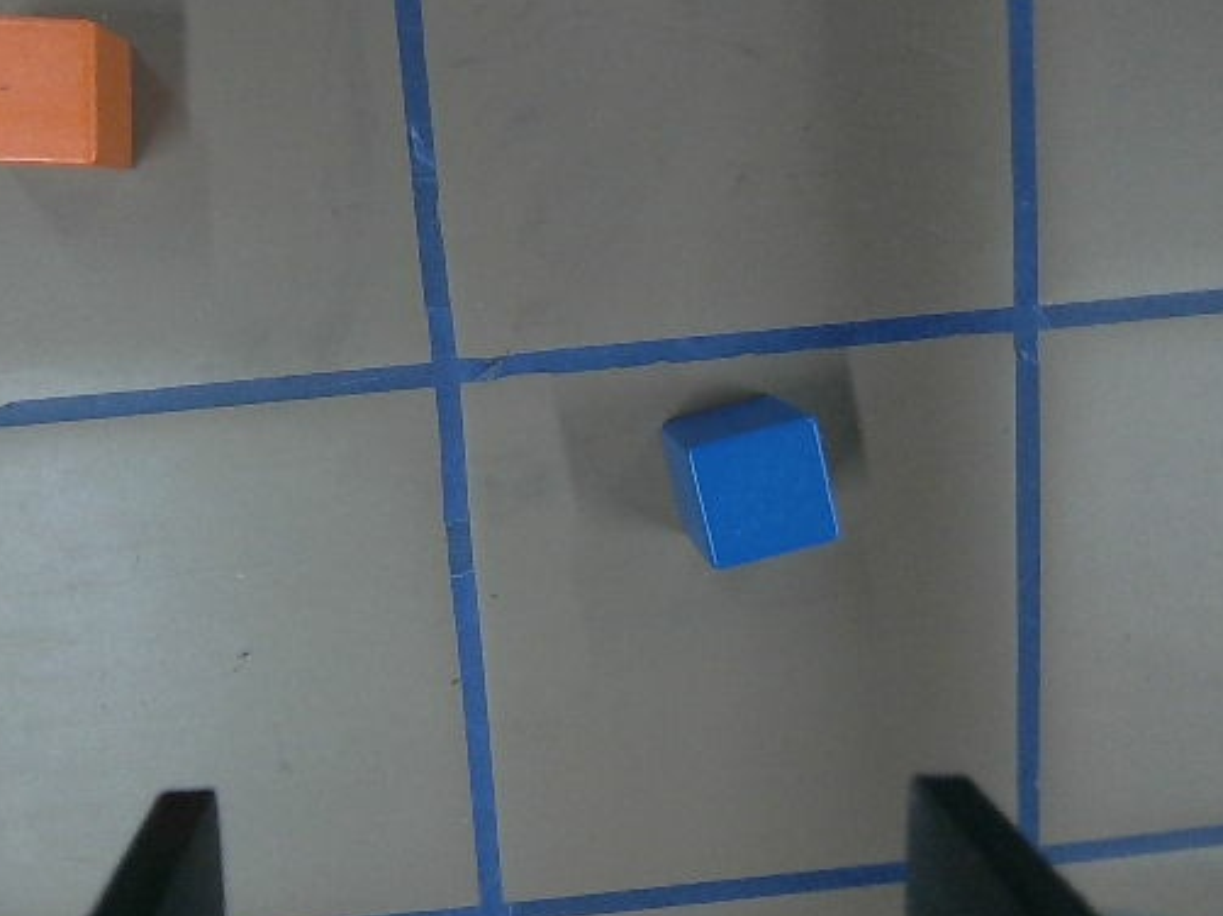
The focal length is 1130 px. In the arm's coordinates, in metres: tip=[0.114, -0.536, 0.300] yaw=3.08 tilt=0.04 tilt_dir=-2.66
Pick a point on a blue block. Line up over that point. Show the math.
Blue block: pixel (746, 461)
Spot straight below the gripper: (479, 475)
Offset right in the image ≈ 0.096 m
Offset up in the image ≈ 0.010 m
Image right, in the arm's axes = (cos(yaw), sin(yaw)) = (cos(3.08), sin(3.08)) = (-0.998, 0.062)
Image up, in the arm's axes = (-sin(yaw), cos(yaw)) = (-0.062, -0.998)
Move = offset right × image right + offset up × image up = 0.096 × (-0.998, 0.062) + 0.010 × (-0.062, -0.998) = (-0.096, -0.004) m
Goal = tip + move = (0.114, -0.536) + (-0.096, -0.004) = (0.018, -0.540) m
Distance to move = √((-0.096)² + (-0.004)²) = 0.096 m
Lined up before moving (within 0.02 m)? 0.096 ≥ 0.02, so no
